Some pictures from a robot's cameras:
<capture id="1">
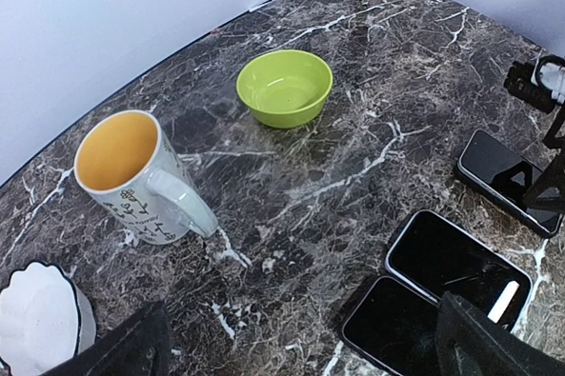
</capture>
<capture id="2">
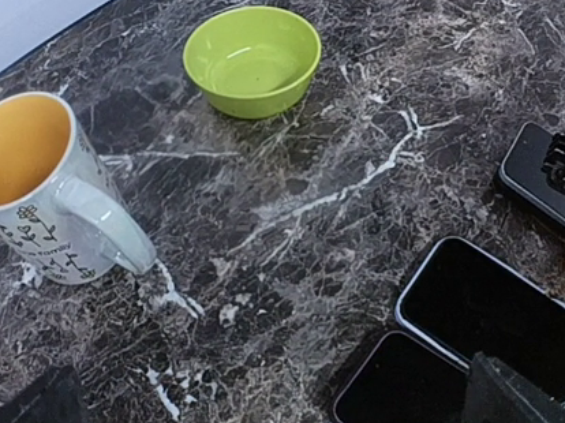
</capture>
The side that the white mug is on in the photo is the left.
